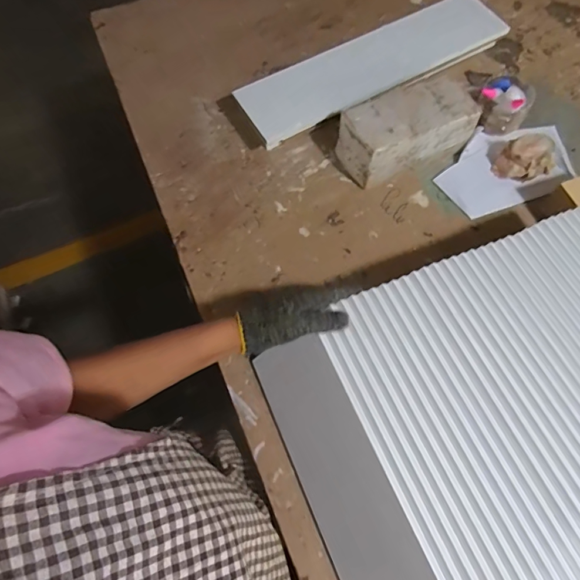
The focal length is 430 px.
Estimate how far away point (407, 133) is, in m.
0.716
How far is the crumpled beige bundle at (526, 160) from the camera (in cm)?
75.6
